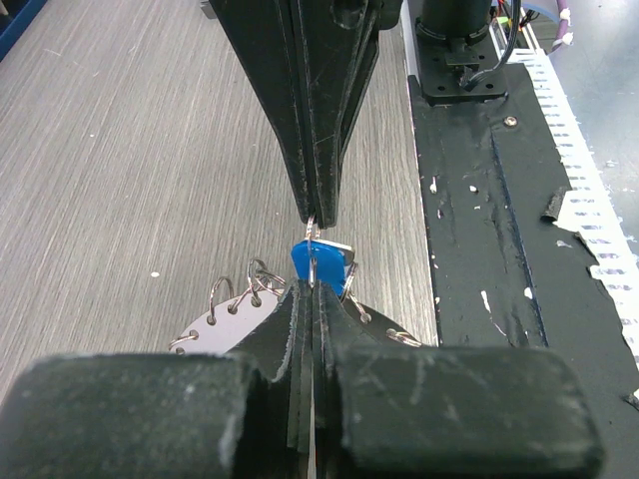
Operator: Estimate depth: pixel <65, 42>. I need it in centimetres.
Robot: 44.2
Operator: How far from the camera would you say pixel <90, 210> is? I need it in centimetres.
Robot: 31.0
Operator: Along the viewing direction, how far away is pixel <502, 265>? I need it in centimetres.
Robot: 25.4
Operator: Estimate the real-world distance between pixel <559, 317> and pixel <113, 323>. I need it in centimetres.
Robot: 28.1
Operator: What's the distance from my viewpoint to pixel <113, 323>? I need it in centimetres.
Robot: 25.7
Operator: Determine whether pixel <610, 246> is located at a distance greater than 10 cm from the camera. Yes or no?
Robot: Yes
